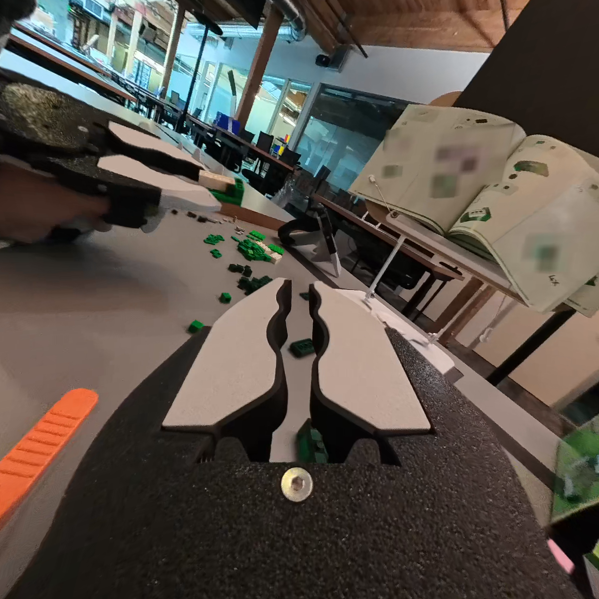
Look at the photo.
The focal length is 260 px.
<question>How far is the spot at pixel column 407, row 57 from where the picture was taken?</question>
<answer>156.4 inches</answer>
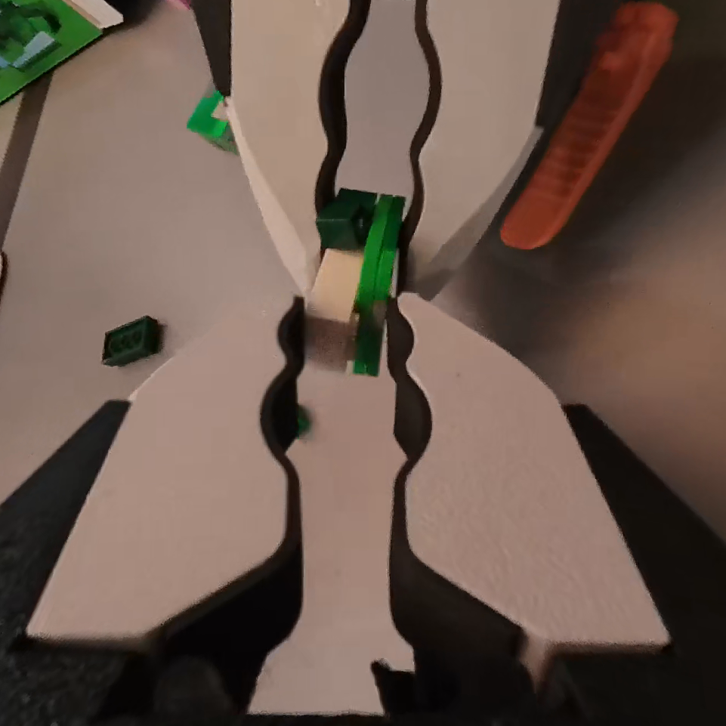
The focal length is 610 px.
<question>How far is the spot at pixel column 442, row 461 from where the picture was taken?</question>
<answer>3.4 inches</answer>
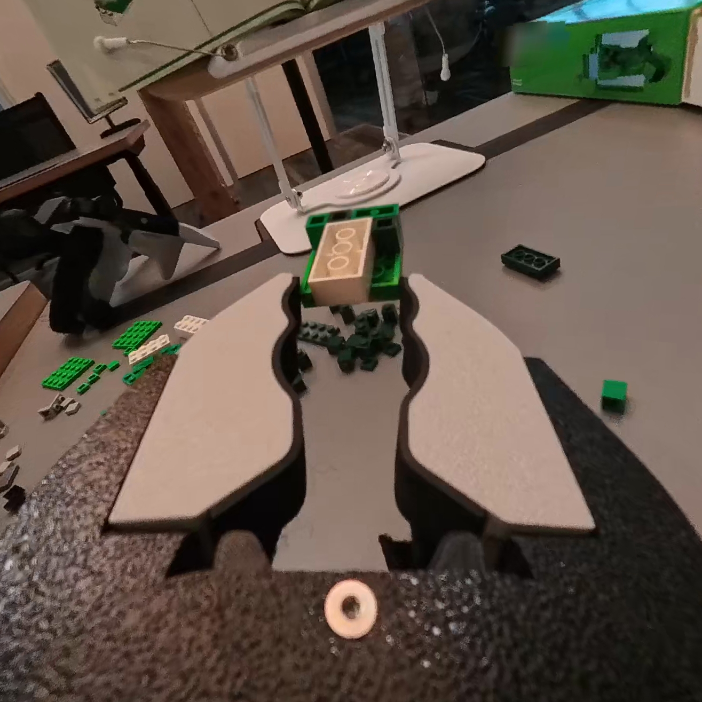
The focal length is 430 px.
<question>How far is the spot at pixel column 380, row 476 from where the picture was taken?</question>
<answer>7.6 inches</answer>
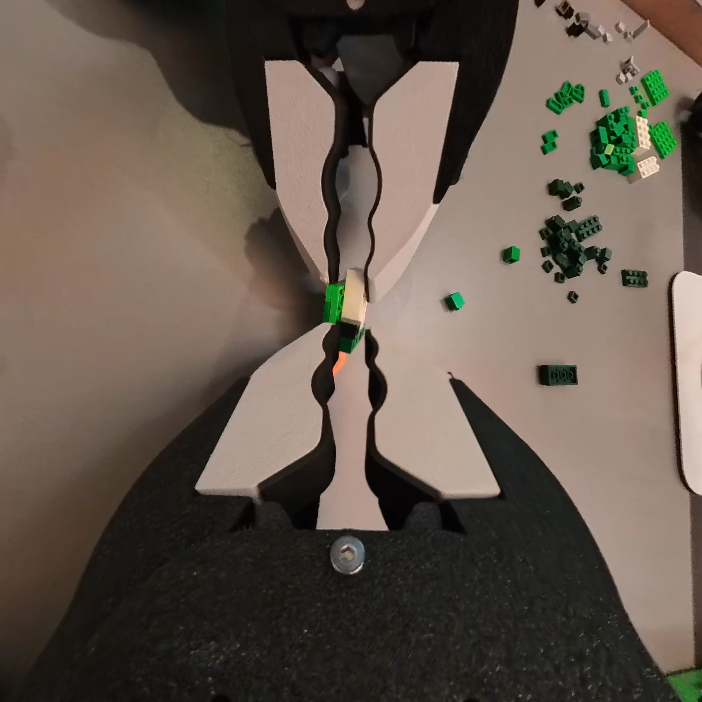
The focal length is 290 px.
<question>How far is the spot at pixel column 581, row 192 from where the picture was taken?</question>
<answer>10.7 inches</answer>
